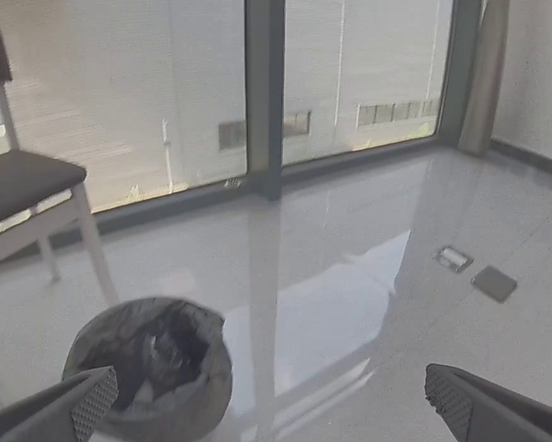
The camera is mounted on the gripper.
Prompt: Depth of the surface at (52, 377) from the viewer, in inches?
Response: 25 in.

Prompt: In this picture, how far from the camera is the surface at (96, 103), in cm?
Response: 99 cm.

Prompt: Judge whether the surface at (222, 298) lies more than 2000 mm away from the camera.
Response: No.

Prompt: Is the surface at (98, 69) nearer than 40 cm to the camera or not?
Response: No.

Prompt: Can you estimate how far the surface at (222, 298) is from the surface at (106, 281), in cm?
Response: 33 cm.

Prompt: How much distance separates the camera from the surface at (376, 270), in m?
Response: 1.00 m.

